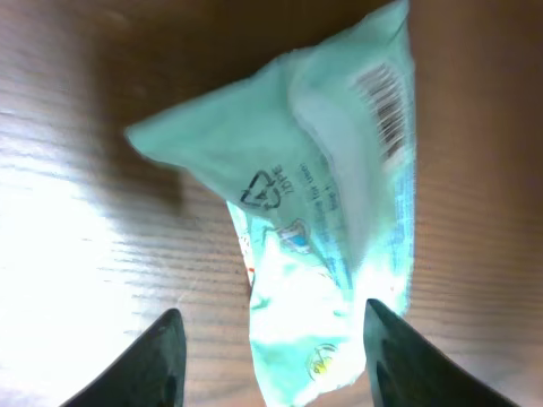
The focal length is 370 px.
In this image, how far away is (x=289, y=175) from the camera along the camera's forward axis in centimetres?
10.2

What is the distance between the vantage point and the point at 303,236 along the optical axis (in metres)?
0.106

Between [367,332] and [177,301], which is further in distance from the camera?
[177,301]

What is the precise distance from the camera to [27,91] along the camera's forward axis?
9.4 cm

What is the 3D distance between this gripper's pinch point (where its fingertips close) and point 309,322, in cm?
2.7

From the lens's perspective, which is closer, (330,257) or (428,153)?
(330,257)

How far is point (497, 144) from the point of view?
158 millimetres

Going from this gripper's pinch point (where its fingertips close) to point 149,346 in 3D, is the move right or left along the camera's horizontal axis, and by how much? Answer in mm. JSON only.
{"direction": "left", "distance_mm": 21}

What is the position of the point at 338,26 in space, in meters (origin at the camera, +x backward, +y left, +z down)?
(-0.114, -0.021, -0.055)

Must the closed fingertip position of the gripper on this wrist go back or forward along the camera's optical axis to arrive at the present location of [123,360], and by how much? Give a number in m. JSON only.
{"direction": "back", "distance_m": 0.030}

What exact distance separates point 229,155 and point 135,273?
0.182 feet

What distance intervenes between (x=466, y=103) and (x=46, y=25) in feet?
0.469

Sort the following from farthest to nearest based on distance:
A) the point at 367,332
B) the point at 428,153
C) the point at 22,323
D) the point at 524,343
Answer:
the point at 524,343 > the point at 428,153 > the point at 22,323 > the point at 367,332

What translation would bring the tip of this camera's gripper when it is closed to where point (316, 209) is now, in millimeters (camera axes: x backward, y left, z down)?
(-8, -14, -33)

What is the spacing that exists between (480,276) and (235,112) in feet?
0.529

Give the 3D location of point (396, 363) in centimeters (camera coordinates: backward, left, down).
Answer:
(-7.2, -2.4, 3.1)

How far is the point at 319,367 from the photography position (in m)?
0.120

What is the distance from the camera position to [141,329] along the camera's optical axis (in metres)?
0.135

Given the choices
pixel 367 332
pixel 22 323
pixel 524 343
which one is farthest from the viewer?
pixel 524 343

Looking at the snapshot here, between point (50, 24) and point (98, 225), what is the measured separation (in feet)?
0.188

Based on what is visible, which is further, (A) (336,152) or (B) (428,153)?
(B) (428,153)

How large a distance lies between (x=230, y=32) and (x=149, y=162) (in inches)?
1.78

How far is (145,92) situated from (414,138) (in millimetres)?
99

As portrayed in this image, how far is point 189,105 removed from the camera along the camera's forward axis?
10.9 centimetres

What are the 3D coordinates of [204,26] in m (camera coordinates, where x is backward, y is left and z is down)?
(-0.102, 0.019, -0.050)

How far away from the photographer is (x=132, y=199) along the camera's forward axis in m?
0.115

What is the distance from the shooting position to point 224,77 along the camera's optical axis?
109 millimetres
